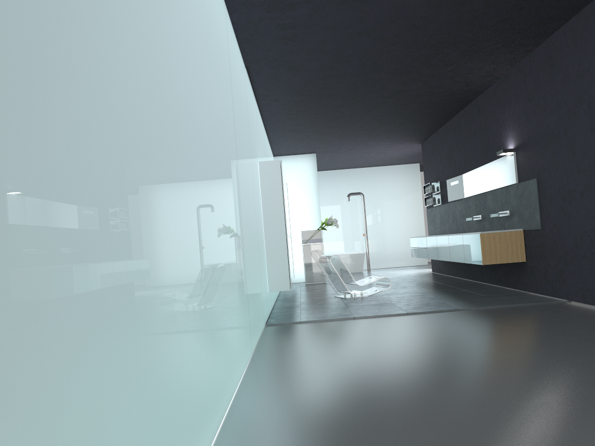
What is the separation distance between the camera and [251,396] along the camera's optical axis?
396 cm

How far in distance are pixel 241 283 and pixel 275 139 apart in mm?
8305

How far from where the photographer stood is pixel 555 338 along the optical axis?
5.11 metres

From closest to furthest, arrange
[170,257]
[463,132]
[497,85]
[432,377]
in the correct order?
[170,257] < [432,377] < [497,85] < [463,132]

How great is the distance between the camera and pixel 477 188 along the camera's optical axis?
10665 millimetres

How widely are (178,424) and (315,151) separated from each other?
43.0 feet

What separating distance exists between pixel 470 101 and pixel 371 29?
481 cm

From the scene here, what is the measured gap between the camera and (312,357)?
514 cm

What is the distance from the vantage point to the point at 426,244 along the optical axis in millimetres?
12424

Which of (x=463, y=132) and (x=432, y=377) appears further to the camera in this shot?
(x=463, y=132)

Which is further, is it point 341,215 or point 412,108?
point 341,215

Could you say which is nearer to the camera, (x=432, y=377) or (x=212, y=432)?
(x=212, y=432)

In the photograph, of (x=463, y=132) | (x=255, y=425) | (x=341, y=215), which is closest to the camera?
(x=255, y=425)

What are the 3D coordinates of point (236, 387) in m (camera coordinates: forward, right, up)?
(4.12, -0.49, -1.23)

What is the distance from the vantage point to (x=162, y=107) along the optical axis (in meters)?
2.46

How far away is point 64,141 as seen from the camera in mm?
1375

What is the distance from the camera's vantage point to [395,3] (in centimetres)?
591

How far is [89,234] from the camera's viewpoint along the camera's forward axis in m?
1.49

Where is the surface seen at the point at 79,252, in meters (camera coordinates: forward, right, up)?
(1.42, -0.60, -0.05)

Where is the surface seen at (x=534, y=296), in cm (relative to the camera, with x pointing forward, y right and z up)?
(819, 377, -99)

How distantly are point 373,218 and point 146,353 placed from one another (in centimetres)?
1742

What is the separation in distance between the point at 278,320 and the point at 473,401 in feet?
15.1

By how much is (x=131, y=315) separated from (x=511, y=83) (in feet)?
28.2
